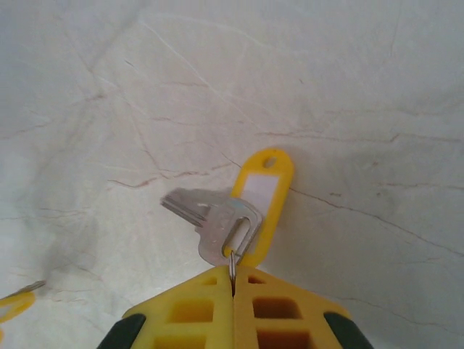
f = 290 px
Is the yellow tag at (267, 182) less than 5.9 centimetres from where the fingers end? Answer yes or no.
yes
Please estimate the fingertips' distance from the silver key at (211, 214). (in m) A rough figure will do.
approx 0.03 metres
